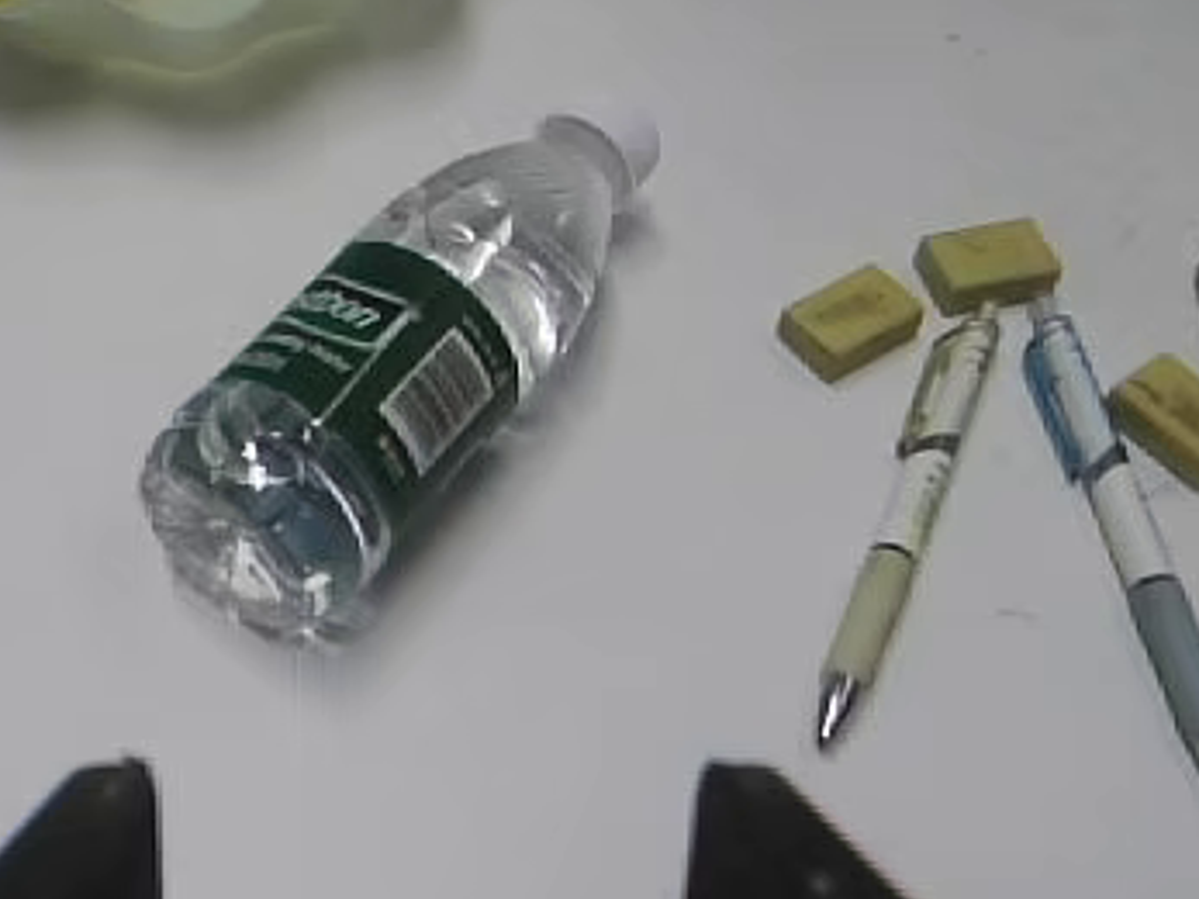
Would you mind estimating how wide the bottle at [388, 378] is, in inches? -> about 2.4 inches
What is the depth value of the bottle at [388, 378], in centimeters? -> about 38.0 centimeters
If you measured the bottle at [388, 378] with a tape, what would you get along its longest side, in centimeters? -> about 16.3 centimeters
